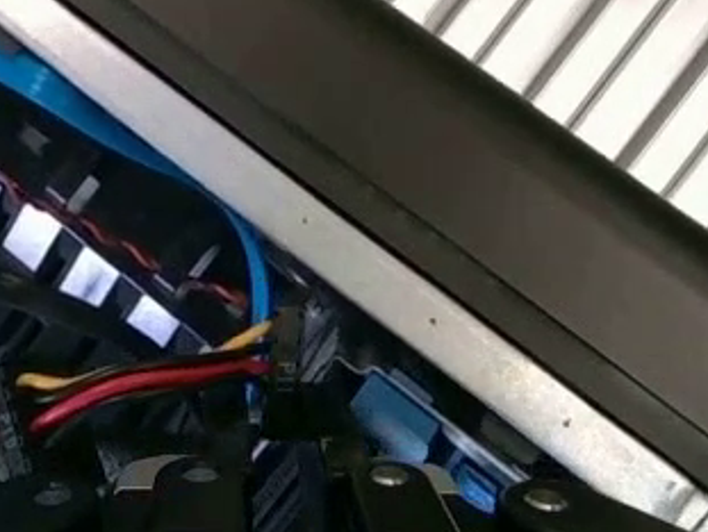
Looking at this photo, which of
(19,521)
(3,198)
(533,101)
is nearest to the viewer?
(19,521)

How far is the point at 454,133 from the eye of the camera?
0.529ft

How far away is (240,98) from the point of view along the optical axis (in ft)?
0.53

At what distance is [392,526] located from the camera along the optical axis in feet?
0.33

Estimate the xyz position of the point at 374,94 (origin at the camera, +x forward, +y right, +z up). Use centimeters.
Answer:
(16.1, 0.4, 3.1)

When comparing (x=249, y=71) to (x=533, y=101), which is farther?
(x=533, y=101)

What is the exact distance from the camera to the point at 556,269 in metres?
0.16

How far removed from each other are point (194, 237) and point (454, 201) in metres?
0.09

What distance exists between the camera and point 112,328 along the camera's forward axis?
233 mm

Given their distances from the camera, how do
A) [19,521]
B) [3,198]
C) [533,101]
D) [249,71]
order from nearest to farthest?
[19,521]
[249,71]
[3,198]
[533,101]

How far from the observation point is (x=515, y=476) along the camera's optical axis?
0.18 m

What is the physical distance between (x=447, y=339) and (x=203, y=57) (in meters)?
0.07

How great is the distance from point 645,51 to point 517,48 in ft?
0.15

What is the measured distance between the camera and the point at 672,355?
16.2 centimetres

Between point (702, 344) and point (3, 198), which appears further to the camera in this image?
point (3, 198)

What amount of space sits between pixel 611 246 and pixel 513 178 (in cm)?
2.0

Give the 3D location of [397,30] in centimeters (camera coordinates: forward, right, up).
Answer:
(16.5, 0.8, 4.3)

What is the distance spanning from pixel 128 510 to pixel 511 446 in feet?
0.27

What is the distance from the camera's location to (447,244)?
0.16 m

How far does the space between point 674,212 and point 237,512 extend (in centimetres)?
10.4

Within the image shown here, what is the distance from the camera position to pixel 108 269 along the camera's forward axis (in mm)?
230

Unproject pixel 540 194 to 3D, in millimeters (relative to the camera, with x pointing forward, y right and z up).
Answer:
(162, 32, 13)

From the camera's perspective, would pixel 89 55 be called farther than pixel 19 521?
Yes
